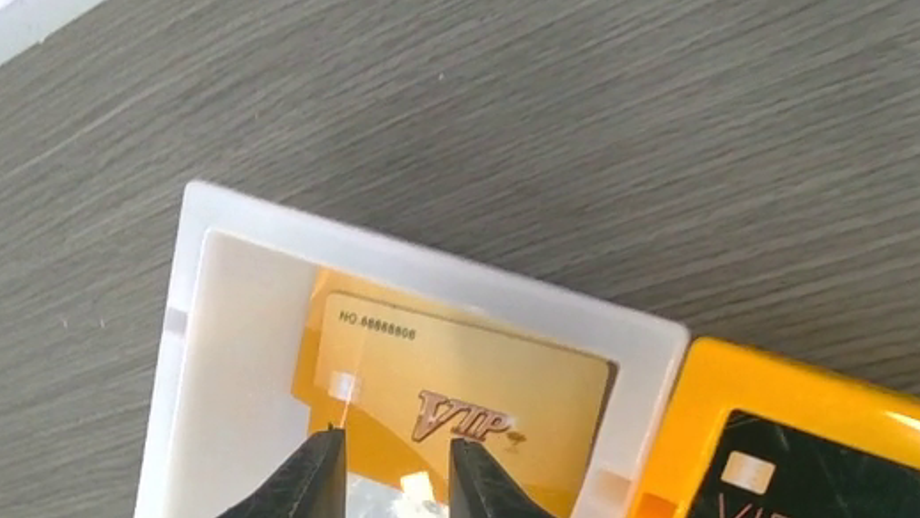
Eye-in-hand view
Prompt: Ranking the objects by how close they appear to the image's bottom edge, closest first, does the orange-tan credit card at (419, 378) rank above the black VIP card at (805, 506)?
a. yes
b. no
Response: b.

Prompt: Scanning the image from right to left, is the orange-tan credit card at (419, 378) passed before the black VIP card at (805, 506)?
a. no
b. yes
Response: a.

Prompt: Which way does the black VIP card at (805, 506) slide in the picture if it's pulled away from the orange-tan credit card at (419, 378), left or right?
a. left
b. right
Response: b.

